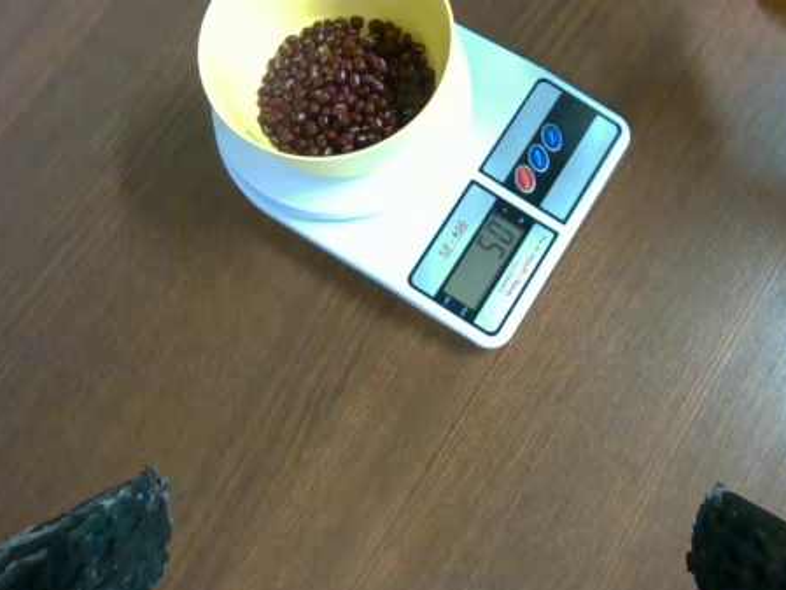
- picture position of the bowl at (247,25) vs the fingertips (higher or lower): higher
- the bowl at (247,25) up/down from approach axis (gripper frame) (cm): up 7.9
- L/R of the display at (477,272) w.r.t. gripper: right
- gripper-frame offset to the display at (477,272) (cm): right 2.0; down 4.0; forward 21.1
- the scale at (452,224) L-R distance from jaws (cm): right 0.7
